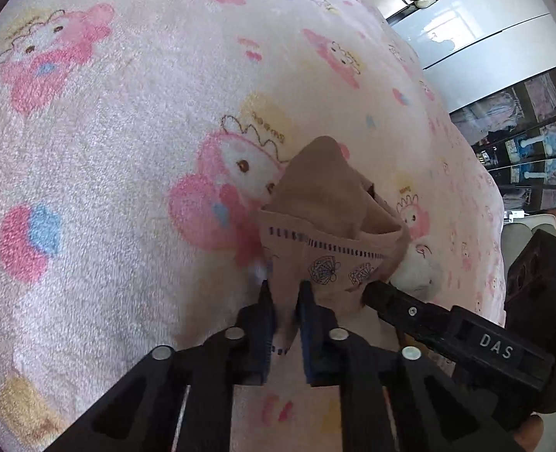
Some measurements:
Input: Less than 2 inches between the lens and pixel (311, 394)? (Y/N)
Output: N
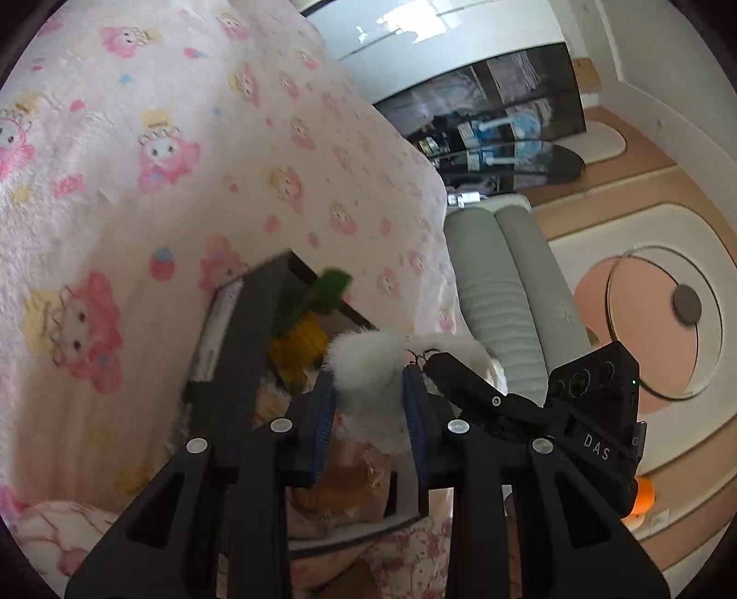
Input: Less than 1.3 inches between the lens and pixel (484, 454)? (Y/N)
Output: N
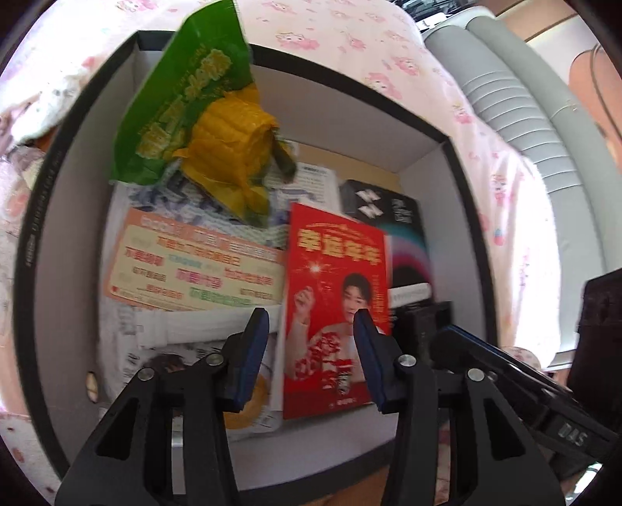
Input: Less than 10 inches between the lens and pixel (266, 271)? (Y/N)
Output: Y
